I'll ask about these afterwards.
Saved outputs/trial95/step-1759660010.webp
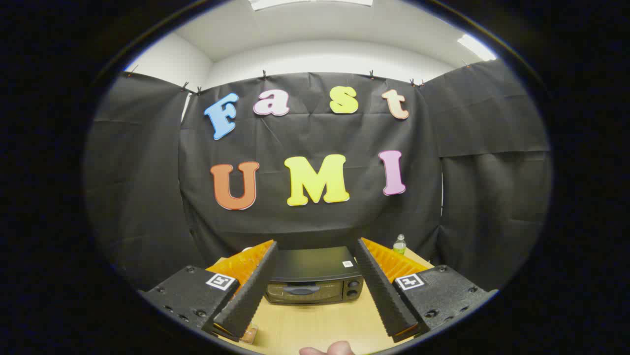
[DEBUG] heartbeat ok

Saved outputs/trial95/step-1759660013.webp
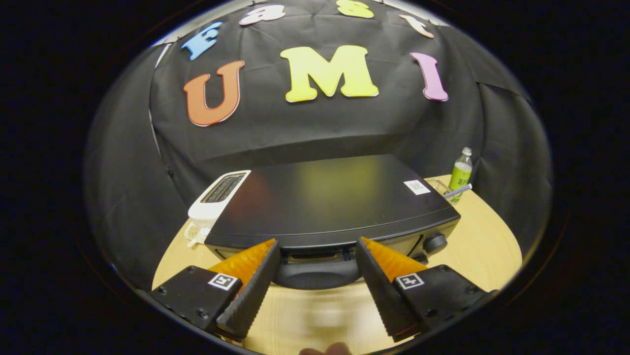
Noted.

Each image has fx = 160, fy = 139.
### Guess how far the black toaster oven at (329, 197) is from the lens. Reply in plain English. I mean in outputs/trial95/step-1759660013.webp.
Its depth is about 21.2 centimetres.

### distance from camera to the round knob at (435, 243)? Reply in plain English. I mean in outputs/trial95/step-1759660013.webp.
Its depth is about 14.2 centimetres.

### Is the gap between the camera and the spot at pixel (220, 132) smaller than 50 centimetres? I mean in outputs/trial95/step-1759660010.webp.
No.

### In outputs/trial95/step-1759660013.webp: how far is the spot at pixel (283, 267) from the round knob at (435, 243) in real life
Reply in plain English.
About 18.1 centimetres, straight-line.

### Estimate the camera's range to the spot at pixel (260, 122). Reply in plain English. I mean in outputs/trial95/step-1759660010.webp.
The spot at pixel (260, 122) sits about 83.8 centimetres away.

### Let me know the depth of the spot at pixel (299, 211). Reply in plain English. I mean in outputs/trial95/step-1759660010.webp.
83.8 centimetres.

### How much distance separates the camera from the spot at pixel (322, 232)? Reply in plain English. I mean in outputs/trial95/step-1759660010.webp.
Depth: 83.3 centimetres.

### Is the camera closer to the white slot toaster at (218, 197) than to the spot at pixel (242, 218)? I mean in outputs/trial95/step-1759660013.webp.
No.

